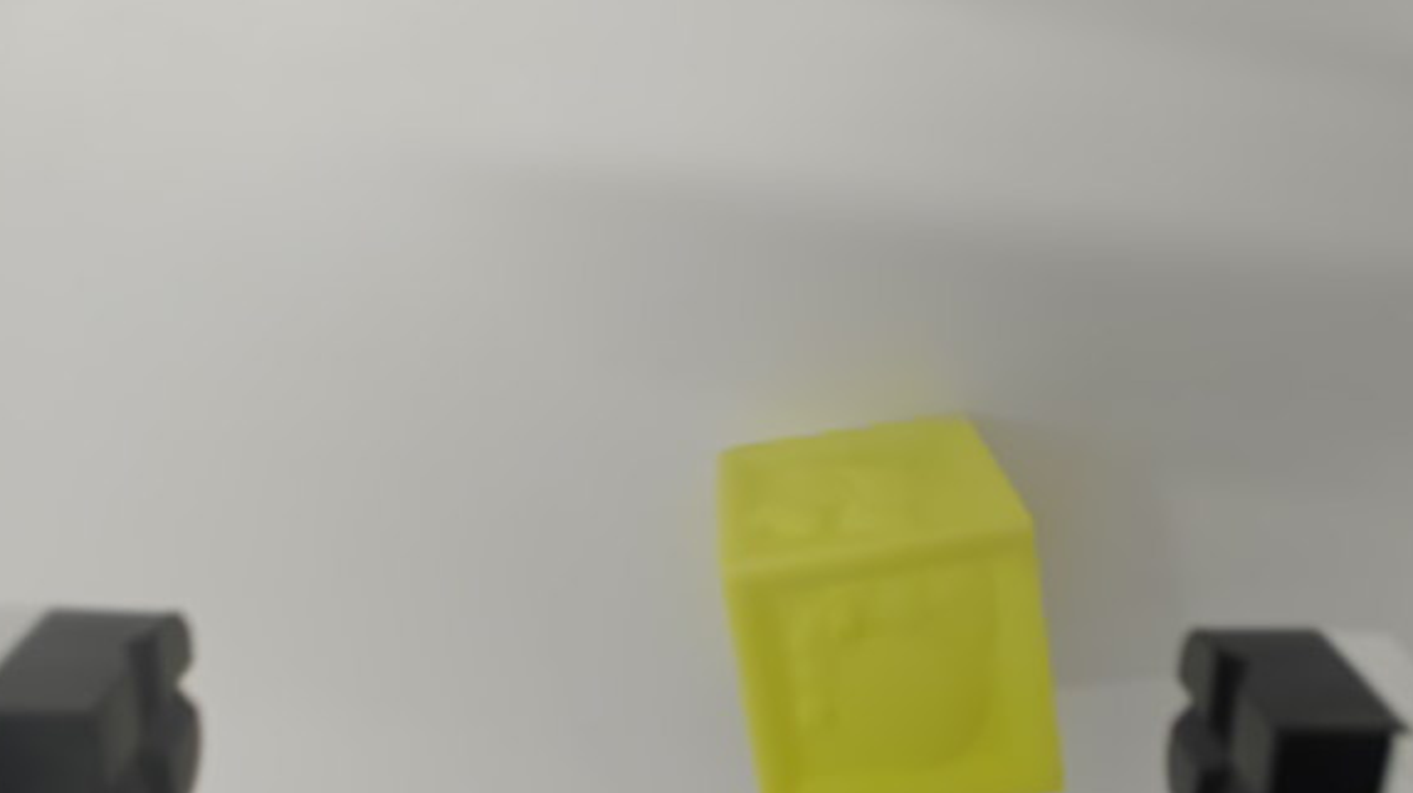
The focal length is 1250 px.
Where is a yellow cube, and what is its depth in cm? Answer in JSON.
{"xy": [878, 544], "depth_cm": 21.8}
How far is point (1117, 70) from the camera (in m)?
0.24
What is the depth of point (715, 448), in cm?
26.6
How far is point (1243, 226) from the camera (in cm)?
25.2
